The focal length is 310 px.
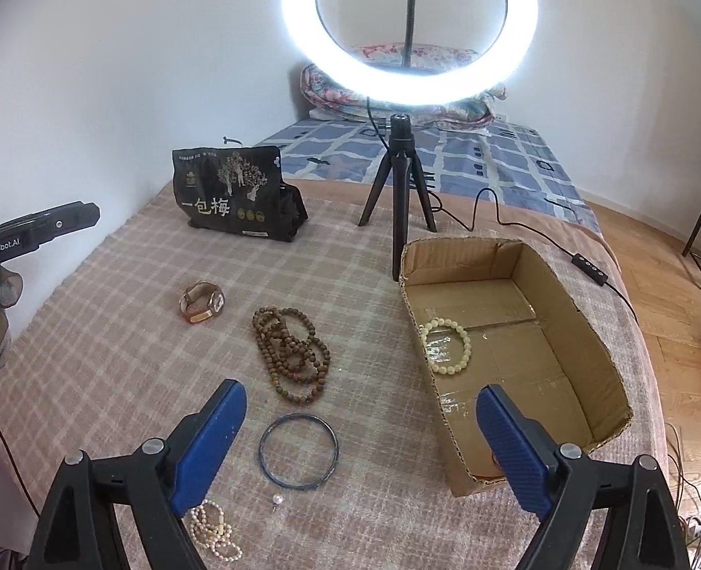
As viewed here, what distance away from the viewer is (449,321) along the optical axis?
0.318 m

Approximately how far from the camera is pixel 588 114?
1.055m

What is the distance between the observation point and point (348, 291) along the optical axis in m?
0.380

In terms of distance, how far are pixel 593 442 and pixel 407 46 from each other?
1.435 feet

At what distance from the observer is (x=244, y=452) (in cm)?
23.5

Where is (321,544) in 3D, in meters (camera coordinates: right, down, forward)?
(-0.023, 0.197, 0.177)

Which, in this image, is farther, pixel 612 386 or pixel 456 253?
pixel 456 253

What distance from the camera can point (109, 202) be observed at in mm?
508

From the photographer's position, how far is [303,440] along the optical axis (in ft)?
0.801

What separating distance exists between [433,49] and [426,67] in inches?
3.76

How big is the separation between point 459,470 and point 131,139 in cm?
79.0

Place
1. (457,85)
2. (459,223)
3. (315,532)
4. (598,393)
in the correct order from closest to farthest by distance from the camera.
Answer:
(315,532)
(598,393)
(457,85)
(459,223)

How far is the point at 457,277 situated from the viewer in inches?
14.78

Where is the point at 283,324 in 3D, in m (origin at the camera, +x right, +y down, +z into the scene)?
(-0.071, 0.041, 0.323)

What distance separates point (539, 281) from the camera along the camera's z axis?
0.322m

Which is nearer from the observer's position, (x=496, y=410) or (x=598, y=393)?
(x=496, y=410)

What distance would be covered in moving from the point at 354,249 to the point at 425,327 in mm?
173

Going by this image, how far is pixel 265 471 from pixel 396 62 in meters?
1.139

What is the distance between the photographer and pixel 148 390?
0.277 meters

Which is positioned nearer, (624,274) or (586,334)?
(586,334)

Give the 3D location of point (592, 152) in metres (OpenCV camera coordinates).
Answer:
(1.261, -0.711, 1.167)

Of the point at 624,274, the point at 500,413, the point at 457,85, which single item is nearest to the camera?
the point at 500,413

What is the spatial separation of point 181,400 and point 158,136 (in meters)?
0.633
